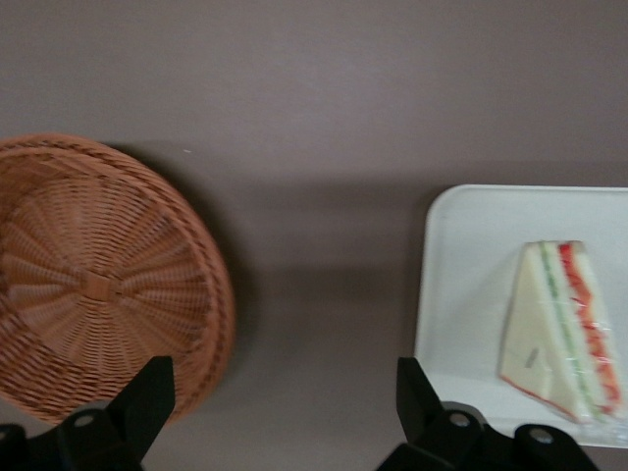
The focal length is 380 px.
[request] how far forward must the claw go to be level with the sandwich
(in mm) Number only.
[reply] 135
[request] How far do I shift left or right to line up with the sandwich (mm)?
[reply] right by 209
